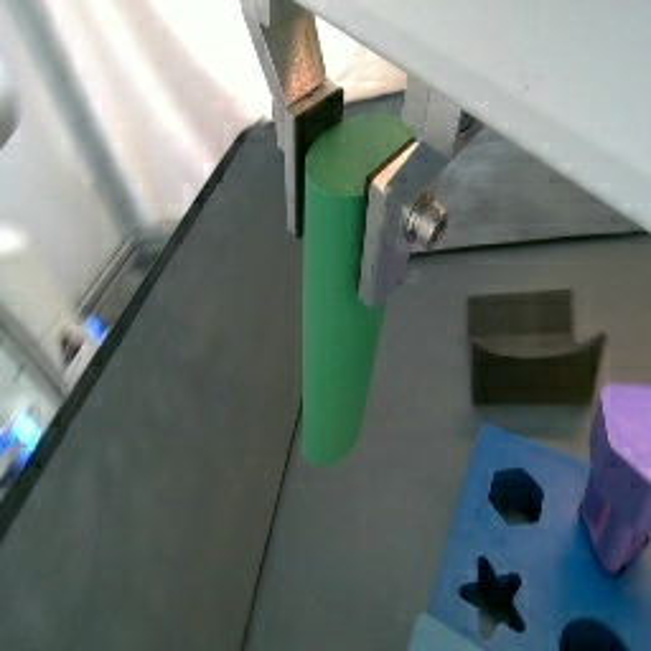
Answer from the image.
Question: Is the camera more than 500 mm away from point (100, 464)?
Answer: no

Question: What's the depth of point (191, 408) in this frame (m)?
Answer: approx. 0.43 m

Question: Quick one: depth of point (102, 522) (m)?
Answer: approx. 0.34 m

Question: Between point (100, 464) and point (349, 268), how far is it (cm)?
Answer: approx. 32 cm

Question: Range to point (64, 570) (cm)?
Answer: approx. 31 cm

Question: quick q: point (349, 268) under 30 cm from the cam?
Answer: yes

